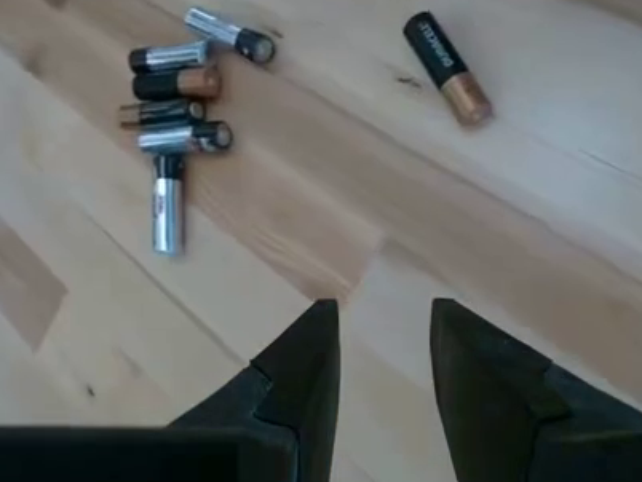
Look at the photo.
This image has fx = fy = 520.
### Would the hand remain short of the loose batteries at (174,90) following a 8 centimetres forward move along its axis?
Options: No | Yes
Yes

### left or right for the loose batteries at (174,90)
Options: left | right
left

